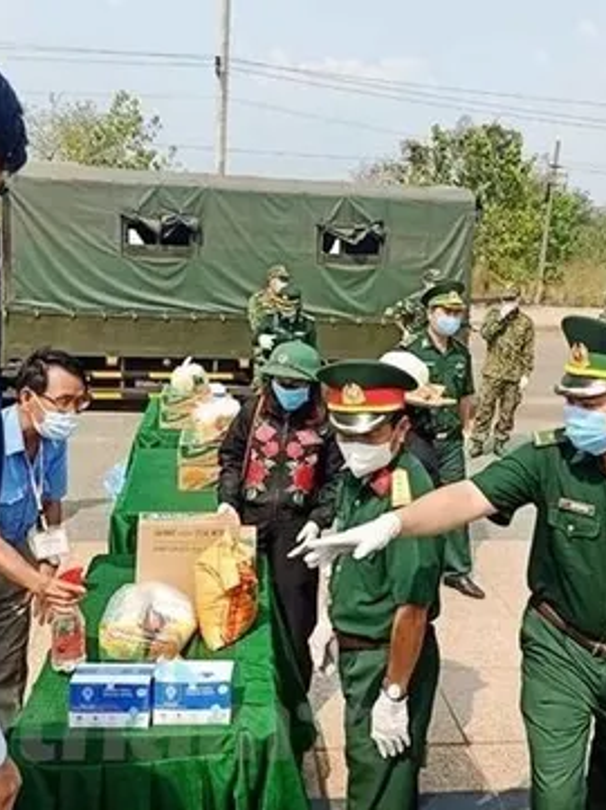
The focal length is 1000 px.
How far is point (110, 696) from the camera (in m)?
1.938
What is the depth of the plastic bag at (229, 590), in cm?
238.3
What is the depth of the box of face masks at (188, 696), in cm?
198.9
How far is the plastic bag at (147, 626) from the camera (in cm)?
226.6
